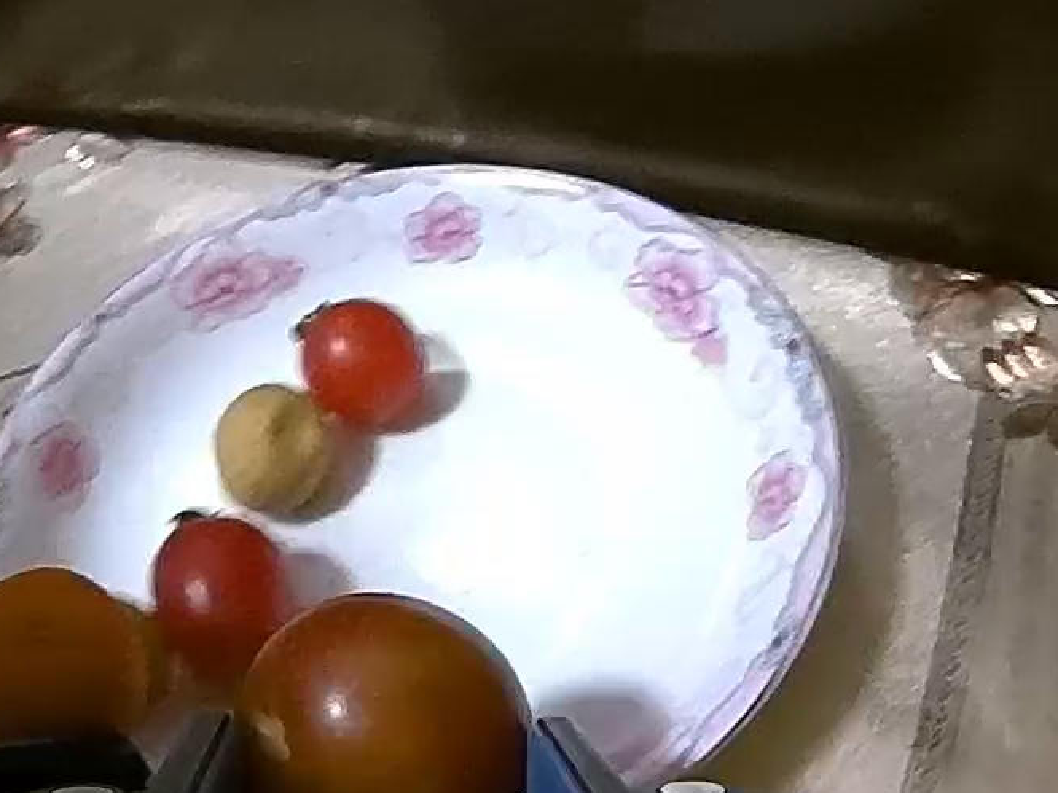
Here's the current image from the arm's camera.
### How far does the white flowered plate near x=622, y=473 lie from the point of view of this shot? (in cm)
24.9

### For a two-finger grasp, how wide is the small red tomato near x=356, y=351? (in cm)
2.7

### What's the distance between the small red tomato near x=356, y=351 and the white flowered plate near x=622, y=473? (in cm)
6.4

